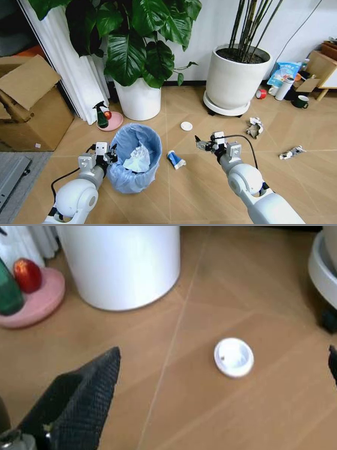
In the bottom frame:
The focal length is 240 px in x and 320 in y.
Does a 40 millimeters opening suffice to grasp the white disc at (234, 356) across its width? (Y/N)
N
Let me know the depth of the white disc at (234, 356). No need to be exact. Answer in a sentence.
The estimated depth of the white disc at (234, 356) from the camera is 572 millimeters.
